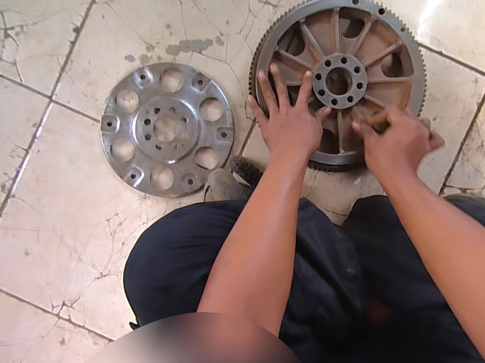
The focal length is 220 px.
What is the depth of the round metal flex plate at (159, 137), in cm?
45.2
